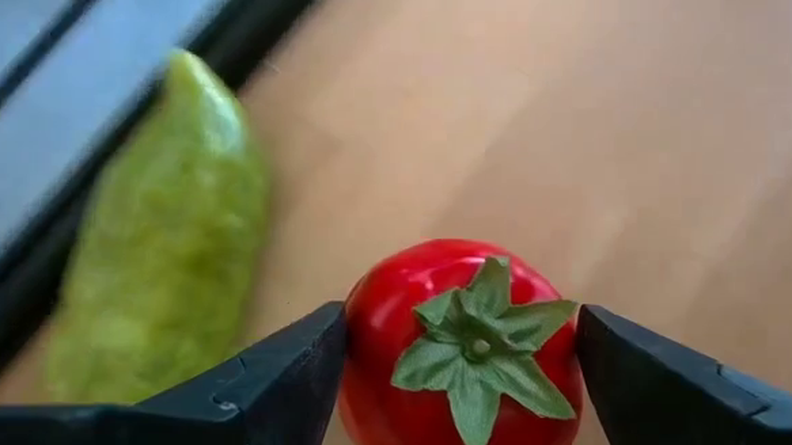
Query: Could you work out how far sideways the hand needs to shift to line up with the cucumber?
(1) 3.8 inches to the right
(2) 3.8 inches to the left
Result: (2) 3.8 inches to the left
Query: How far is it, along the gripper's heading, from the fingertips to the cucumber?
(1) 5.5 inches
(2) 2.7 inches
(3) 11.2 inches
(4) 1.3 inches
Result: (4) 1.3 inches
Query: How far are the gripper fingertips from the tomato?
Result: 0.7 inches.
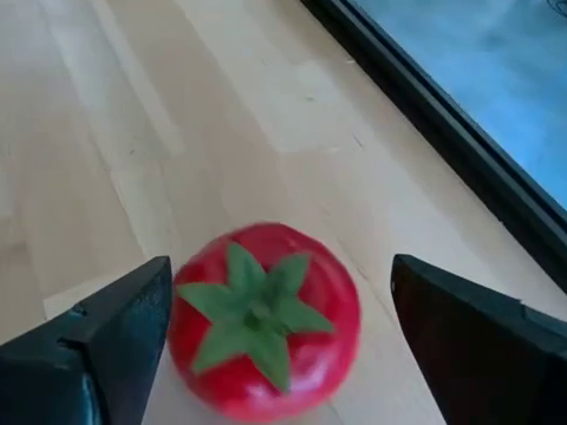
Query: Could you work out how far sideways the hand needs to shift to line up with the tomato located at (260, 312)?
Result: 0.2 inches to the left.
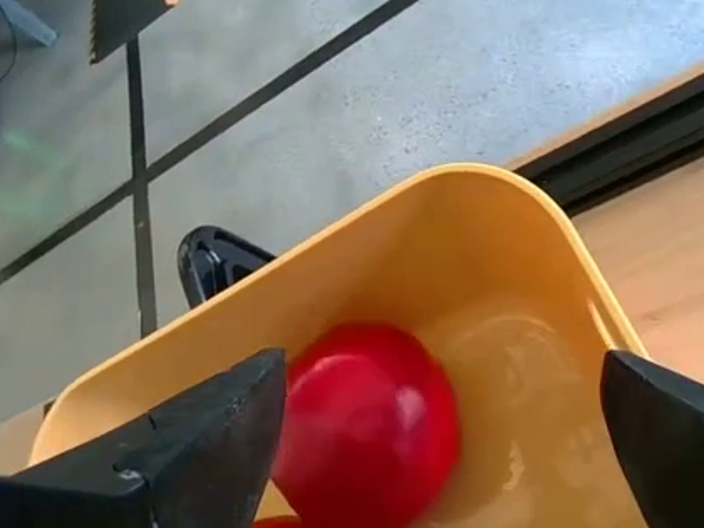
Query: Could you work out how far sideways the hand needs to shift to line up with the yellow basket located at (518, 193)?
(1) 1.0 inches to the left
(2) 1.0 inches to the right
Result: (2) 1.0 inches to the right
